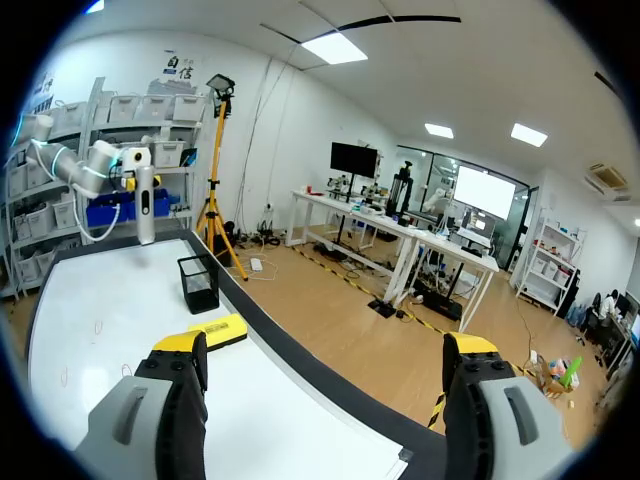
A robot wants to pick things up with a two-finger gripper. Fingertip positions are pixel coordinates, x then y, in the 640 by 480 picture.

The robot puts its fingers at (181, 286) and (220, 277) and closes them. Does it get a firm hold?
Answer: Yes

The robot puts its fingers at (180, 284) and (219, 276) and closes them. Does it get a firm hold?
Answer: Yes

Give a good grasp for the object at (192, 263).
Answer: [[180, 284], [219, 275]]

